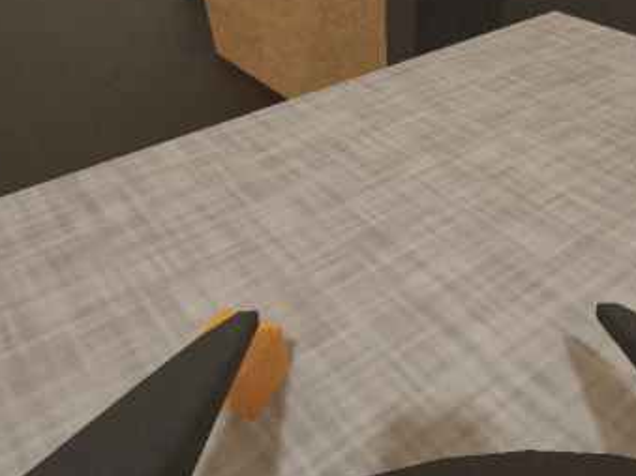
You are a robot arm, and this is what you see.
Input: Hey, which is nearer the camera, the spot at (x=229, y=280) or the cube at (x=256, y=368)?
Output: the cube at (x=256, y=368)
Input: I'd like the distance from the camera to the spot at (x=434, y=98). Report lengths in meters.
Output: 0.337 m
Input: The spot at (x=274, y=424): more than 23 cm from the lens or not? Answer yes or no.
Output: no
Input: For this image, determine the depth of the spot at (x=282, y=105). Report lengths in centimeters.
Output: 34.3 cm
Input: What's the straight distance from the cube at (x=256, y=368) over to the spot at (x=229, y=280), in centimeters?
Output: 6.5 cm
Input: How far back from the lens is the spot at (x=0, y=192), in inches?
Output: 71.6 in
